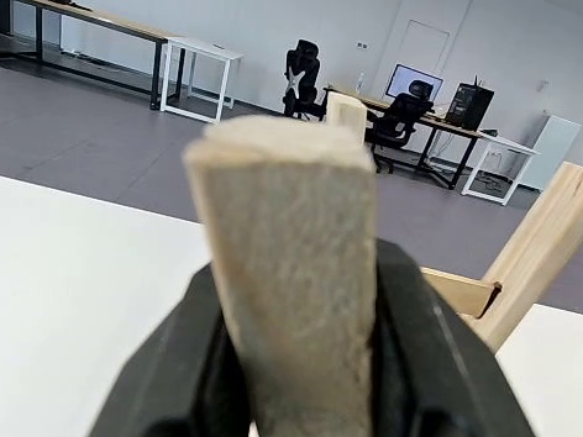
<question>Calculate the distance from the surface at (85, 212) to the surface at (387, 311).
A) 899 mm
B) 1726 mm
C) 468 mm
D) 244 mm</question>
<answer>C)</answer>
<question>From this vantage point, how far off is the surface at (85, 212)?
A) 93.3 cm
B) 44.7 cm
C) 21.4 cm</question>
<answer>B)</answer>
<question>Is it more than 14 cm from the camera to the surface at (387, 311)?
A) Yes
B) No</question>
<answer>B)</answer>
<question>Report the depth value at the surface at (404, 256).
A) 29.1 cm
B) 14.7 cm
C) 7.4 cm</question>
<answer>C)</answer>
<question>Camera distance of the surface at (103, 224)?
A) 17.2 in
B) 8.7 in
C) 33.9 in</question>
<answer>A)</answer>
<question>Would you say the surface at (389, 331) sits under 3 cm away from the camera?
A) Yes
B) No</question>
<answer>B)</answer>
